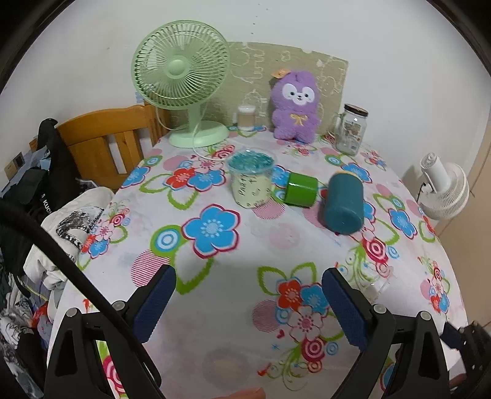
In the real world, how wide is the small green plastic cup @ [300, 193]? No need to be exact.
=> 5 cm
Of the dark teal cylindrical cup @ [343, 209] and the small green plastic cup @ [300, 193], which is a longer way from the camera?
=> the small green plastic cup
